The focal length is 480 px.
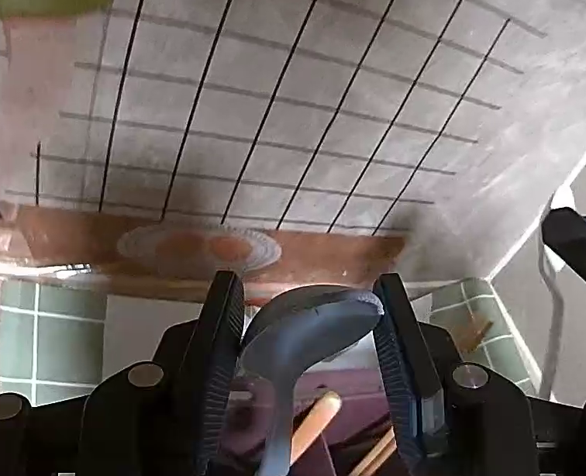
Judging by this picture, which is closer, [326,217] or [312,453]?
[312,453]

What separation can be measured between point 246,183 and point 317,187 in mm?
49

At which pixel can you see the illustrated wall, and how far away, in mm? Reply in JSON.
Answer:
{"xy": [304, 22], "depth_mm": 219}

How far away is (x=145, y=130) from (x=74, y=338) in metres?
0.158

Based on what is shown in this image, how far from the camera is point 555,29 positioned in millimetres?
258

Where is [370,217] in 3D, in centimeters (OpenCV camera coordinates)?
(5.8, -1.5, 35.1)

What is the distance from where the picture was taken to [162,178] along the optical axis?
273mm

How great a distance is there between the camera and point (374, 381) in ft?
0.949

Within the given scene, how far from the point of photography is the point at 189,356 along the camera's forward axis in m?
0.088

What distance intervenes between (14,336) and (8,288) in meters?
0.033

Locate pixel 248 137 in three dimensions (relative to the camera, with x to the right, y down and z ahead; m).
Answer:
(-0.026, -0.057, 0.267)

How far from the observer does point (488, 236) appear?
1.384 ft

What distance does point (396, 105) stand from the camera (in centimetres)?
27.6

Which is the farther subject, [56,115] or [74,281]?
[74,281]

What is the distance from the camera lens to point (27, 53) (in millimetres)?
192

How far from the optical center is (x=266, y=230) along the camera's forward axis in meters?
0.332

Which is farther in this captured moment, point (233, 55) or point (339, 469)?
point (339, 469)

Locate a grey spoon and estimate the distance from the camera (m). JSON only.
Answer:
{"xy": [309, 332], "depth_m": 0.110}

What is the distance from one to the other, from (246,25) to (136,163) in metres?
0.102
